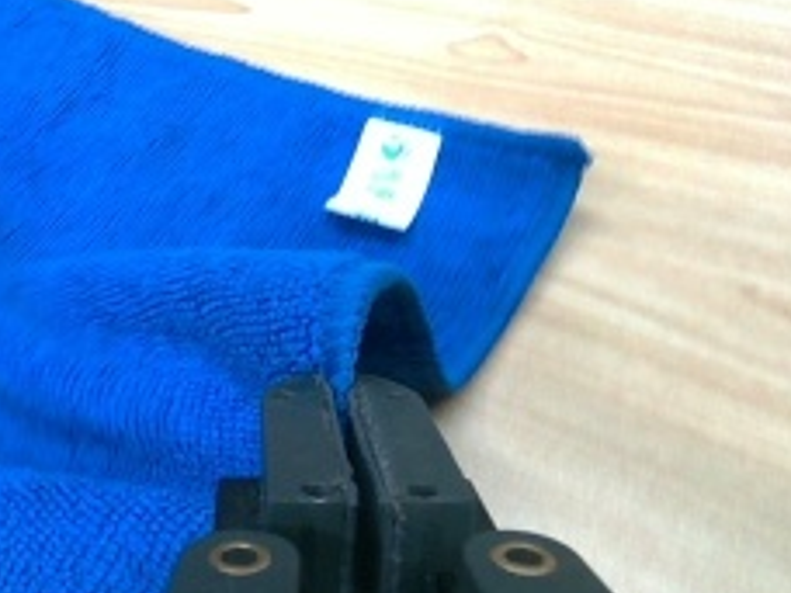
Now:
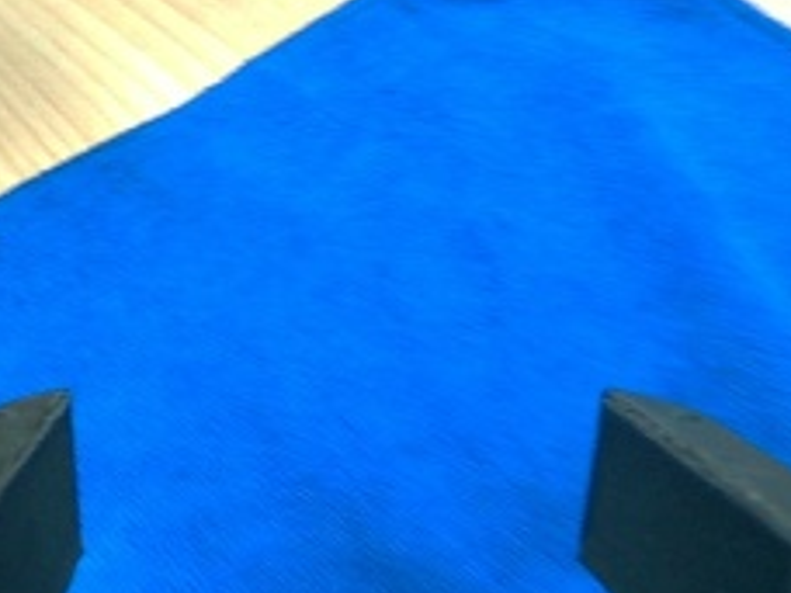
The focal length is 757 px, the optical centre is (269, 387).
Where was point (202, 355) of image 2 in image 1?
out of view
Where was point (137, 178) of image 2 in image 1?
out of view
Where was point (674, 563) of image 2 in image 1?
on the gripper
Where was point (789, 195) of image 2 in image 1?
out of view
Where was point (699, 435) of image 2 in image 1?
on the gripper
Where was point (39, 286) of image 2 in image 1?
out of view
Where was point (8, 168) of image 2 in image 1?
out of view
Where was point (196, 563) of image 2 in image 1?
out of view
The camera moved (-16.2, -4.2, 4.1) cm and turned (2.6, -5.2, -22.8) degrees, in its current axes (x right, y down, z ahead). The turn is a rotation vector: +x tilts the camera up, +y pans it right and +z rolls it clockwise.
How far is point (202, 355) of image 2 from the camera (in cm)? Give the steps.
Same point in image 1: out of view, so can't triangulate
Estimated depth ≈ 16.7 cm
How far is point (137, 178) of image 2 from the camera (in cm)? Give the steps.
Same point in image 1: out of view, so can't triangulate
Estimated depth ≈ 19.8 cm
